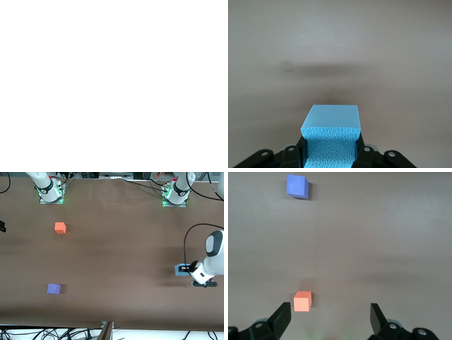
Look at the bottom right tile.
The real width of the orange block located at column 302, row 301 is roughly 7.7 centimetres.
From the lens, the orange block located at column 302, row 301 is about 55.2 centimetres away.
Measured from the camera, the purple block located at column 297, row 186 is 45.6 centimetres away.
